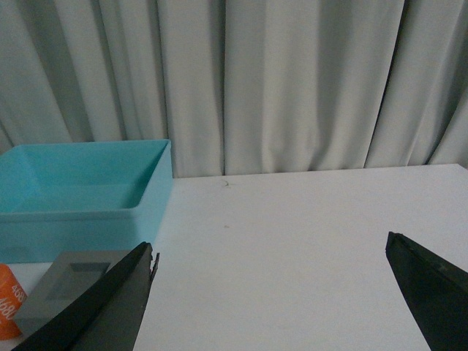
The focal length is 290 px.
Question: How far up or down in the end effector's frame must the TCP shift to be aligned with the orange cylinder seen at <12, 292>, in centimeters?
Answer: down: 21.4 cm

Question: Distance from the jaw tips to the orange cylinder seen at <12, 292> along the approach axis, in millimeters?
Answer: 148 mm

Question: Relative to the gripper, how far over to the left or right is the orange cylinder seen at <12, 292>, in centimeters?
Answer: left: 26.7 cm

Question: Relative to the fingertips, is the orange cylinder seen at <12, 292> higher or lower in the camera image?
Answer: lower

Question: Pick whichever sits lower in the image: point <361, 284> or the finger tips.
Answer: point <361, 284>

